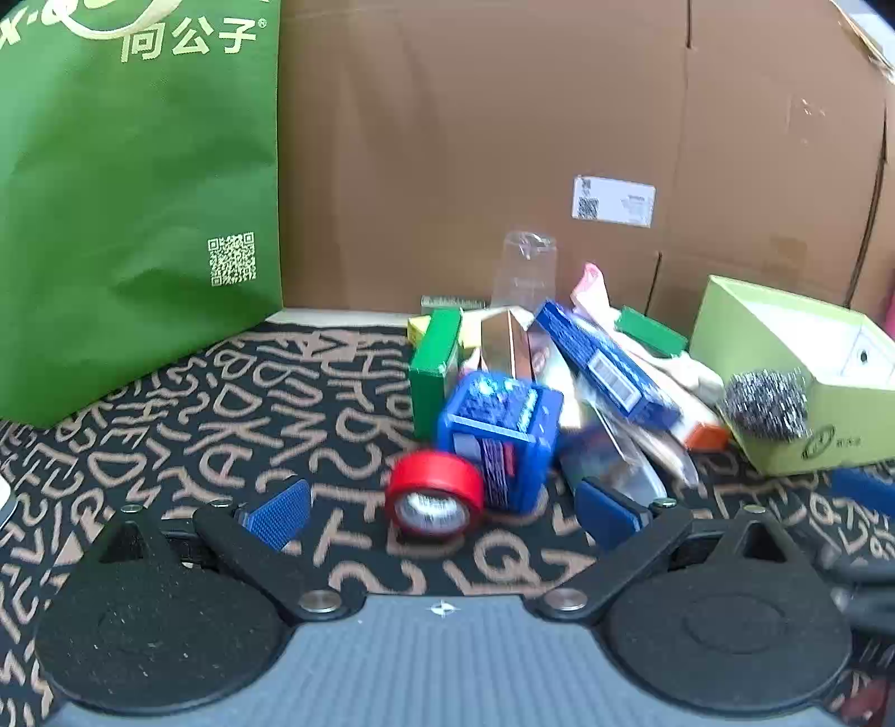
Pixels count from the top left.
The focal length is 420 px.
Question: Which side of centre, left or right, is the only one the part of the patterned cloth at (272,405) is present in?
Answer: Left

Question: Is the patterned cloth at (272,405) closer to the right or left edge of the photo?
Answer: Left

